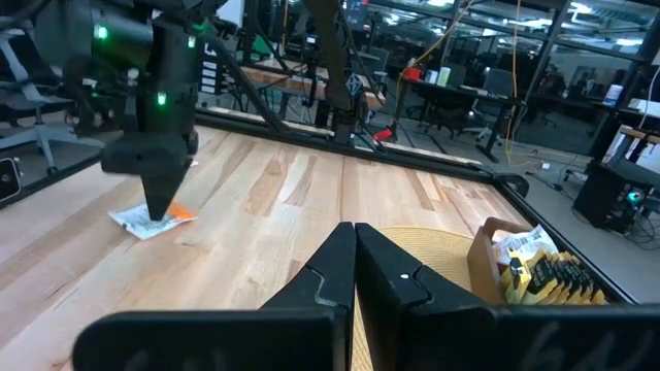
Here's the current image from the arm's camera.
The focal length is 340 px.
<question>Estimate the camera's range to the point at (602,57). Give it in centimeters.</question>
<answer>I'd estimate 330.0 cm.</answer>
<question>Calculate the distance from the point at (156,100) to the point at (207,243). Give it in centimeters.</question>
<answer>Close to 16.1 cm.</answer>
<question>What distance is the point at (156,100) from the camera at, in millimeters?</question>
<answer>285 mm or so.</answer>
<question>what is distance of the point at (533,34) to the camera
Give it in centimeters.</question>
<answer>It's roughly 329.6 cm from the lens.</answer>
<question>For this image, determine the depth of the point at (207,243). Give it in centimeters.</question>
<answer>Roughly 36.7 cm.</answer>
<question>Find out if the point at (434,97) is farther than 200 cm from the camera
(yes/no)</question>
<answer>Yes.</answer>
